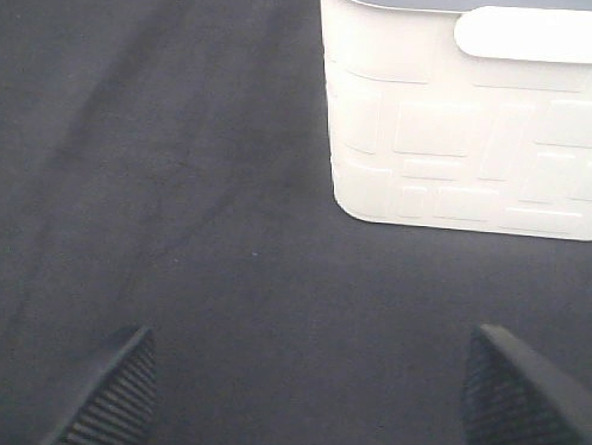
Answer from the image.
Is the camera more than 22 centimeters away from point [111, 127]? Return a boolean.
True
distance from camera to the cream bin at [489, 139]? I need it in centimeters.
Roughly 35.6 centimeters.
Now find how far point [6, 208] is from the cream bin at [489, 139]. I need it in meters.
Estimated: 0.361 meters.
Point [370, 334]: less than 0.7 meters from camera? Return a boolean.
True
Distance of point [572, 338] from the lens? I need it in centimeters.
Somewhere near 39.0 centimeters.
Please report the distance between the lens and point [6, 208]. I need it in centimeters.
I'd say 47.0 centimeters.
